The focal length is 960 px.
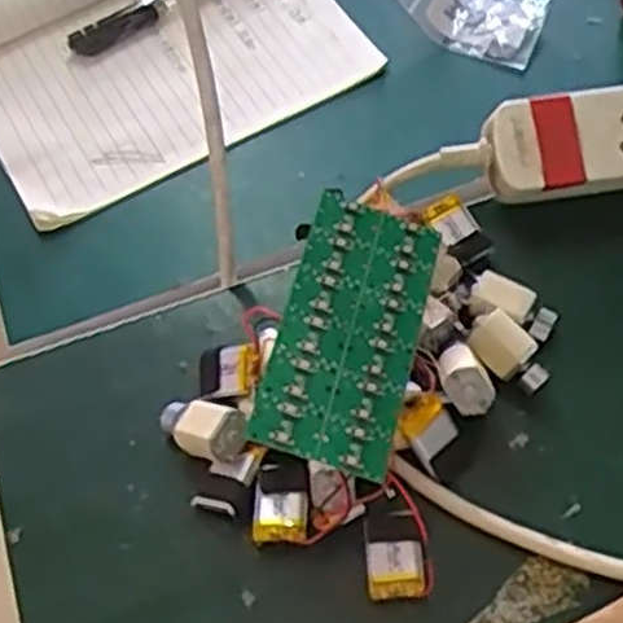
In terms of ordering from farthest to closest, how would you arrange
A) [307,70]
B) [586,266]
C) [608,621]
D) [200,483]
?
[307,70], [586,266], [200,483], [608,621]

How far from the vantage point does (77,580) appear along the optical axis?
374 millimetres

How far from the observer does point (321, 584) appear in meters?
0.367

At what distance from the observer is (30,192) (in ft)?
1.544

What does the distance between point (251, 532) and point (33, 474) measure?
0.095m

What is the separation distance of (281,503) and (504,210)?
175 mm

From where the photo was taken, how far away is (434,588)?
0.359 m

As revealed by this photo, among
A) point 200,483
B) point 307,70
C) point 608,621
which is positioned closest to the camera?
point 608,621

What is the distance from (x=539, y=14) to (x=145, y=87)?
0.714ft

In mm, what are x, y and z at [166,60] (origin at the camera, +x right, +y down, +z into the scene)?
(-79, -137, 521)

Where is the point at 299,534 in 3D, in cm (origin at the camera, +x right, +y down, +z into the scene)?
(-0.4, 8.3, 36.8)

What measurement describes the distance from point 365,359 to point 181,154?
0.179m

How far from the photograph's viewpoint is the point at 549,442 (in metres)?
0.390

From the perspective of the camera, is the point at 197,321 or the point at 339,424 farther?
the point at 197,321

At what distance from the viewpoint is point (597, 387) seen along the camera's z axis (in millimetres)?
401

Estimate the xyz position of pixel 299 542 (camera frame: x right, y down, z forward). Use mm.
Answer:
(-4, 86, 369)

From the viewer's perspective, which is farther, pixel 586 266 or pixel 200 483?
pixel 586 266

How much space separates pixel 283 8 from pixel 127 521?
11.81 inches

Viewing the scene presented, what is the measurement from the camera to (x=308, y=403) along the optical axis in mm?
350

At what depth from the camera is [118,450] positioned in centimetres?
40.1

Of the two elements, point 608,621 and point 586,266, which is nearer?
point 608,621

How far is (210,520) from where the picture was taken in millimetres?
384

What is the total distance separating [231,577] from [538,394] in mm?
143
